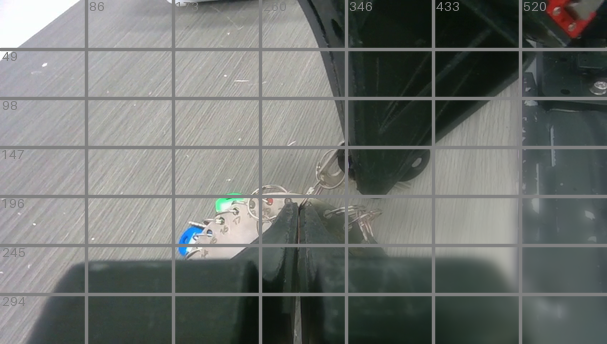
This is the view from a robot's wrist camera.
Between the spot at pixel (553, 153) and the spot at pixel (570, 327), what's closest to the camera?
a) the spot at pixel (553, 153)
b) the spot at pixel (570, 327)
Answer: b) the spot at pixel (570, 327)
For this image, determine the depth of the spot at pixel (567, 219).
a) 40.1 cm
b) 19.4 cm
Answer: b) 19.4 cm
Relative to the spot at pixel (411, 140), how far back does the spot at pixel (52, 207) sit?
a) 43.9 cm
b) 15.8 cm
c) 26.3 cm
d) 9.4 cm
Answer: b) 15.8 cm
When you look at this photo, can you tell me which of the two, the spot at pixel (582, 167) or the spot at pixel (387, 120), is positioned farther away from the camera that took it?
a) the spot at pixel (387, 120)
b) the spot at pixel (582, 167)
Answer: b) the spot at pixel (582, 167)
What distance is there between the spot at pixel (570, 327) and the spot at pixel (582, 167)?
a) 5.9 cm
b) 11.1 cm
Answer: b) 11.1 cm
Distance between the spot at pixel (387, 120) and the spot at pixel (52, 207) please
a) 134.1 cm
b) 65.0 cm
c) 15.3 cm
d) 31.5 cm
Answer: d) 31.5 cm
